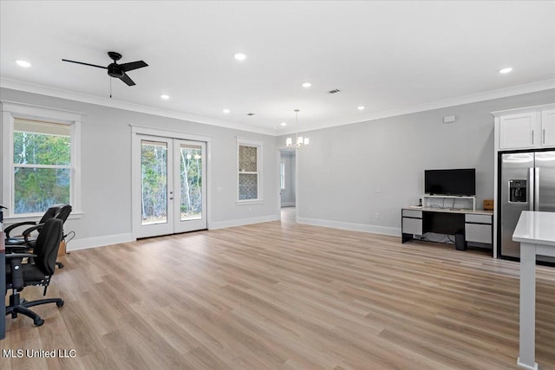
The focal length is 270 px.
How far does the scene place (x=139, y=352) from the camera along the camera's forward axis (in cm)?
208

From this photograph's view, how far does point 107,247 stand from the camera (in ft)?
17.9

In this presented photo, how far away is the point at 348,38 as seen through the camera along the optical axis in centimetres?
320

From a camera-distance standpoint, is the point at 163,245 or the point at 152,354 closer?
the point at 152,354

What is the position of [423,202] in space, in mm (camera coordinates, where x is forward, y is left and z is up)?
(5949, -3183, -378)

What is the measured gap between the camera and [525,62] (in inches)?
153

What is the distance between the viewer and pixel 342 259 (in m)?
4.48

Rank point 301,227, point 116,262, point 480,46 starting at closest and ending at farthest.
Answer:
1. point 480,46
2. point 116,262
3. point 301,227

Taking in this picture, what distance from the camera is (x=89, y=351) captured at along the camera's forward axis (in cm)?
210

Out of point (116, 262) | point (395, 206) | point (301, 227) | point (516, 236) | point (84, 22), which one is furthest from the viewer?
point (301, 227)

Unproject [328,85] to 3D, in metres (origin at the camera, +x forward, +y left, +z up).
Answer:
(4.76, -0.88, 1.74)

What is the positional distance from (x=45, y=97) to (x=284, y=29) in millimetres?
4654

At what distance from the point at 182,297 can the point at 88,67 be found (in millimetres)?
3572

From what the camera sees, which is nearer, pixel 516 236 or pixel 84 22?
pixel 516 236

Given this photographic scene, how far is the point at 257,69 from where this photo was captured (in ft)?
13.4

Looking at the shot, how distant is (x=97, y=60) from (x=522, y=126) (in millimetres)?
6561

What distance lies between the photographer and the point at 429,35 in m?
3.16

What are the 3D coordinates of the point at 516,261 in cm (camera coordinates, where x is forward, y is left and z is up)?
(442, -387, -124)

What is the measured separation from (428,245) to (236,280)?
4.13 m

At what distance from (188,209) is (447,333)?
6.05m

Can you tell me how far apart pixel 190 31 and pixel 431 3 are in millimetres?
2486

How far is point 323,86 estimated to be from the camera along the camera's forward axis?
4797 millimetres

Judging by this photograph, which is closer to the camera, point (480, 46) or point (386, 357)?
point (386, 357)
